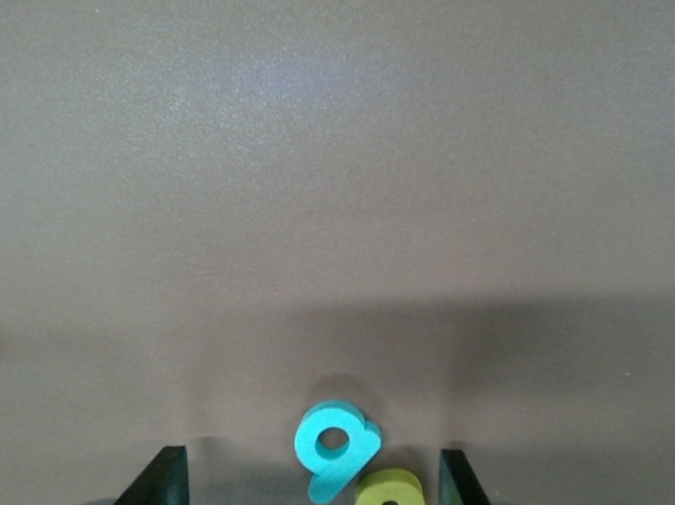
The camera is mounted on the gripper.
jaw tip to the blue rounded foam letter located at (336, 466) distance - 1.4 cm
